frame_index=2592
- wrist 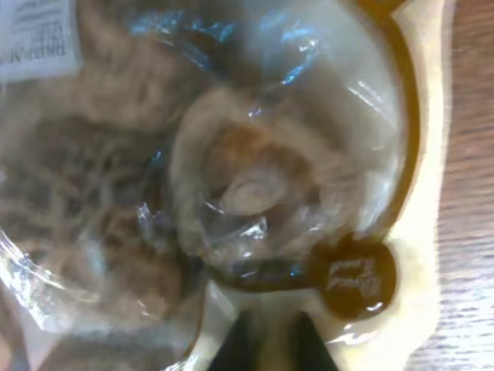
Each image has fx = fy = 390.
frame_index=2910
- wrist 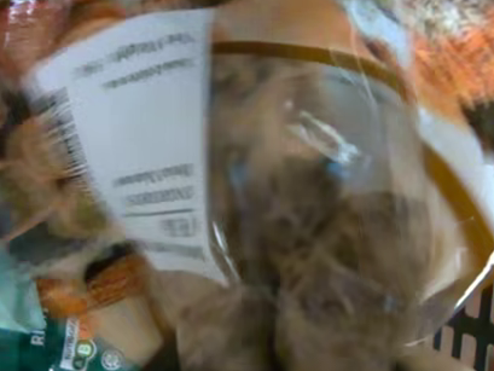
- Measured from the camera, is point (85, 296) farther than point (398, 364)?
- yes
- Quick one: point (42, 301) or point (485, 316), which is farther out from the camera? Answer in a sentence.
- Point (42, 301) is more distant.
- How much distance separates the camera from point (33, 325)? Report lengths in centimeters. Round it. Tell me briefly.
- Approximately 25 cm.
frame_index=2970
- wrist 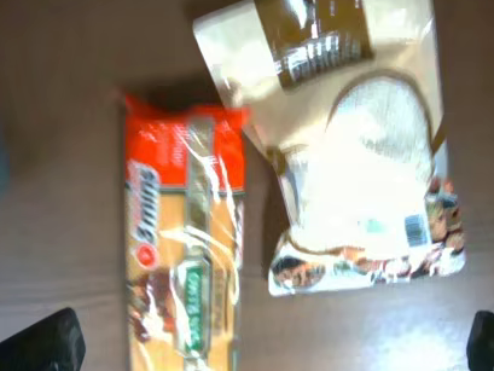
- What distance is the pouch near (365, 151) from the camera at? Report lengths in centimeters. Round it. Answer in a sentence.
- I'd say 27 cm.
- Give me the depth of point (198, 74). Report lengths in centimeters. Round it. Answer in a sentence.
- It's 30 cm away.
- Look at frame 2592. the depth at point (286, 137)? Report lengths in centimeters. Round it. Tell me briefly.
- Roughly 10 cm.
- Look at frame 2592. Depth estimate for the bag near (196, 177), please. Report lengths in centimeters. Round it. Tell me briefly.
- Maybe 10 cm.
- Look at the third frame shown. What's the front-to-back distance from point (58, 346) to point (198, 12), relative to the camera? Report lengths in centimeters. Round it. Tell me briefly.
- Just about 20 cm.
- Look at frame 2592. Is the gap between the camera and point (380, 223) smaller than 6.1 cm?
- no
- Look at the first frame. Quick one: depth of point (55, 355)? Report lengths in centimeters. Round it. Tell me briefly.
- 11 cm or so.
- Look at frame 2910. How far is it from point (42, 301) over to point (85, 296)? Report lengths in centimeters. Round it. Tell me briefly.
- Just about 3 cm.
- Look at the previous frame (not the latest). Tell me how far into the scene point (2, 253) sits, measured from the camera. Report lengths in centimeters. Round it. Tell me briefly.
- Depth: 24 cm.
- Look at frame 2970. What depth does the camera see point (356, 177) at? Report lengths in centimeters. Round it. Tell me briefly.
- Estimated at 28 cm.
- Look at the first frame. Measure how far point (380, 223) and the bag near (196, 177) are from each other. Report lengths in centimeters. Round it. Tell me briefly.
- 5 cm or so.
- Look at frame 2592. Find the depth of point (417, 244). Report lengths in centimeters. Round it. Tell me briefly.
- Looks like 10 cm.
